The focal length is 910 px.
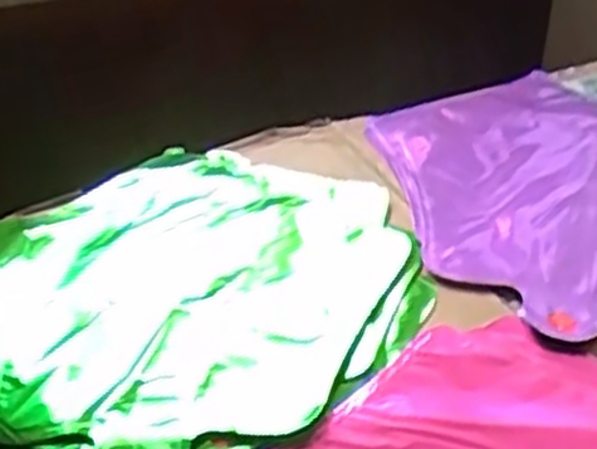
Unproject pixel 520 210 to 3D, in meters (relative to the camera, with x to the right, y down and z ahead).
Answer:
(0.142, -0.009, 0.578)

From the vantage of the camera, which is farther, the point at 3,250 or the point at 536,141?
the point at 536,141

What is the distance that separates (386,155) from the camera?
25.38 inches

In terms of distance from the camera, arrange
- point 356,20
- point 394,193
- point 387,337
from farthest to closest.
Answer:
point 356,20
point 394,193
point 387,337

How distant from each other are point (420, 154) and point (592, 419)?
26.4 centimetres

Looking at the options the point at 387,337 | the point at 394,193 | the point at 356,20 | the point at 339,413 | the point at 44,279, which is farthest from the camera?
the point at 356,20

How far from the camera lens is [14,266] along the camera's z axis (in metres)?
0.535

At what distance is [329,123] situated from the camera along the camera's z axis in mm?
682

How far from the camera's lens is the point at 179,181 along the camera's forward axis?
2.028 ft

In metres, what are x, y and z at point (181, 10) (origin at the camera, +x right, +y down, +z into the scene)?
(-0.134, -0.246, 1.058)

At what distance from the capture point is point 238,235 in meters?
0.565

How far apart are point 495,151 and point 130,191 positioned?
25.6 centimetres

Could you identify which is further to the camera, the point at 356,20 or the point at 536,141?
the point at 356,20

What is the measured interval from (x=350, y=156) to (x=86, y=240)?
192mm

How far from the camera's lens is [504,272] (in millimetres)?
525

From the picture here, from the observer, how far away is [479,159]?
2.090 feet

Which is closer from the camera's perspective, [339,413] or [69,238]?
[339,413]

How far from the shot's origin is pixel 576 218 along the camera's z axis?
1.871 ft

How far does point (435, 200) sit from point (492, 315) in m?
0.119

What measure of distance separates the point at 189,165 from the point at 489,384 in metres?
0.276

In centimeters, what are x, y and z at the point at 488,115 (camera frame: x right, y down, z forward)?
(14.5, -8.3, 69.2)

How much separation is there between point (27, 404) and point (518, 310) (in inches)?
10.44

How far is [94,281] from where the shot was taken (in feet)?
1.817
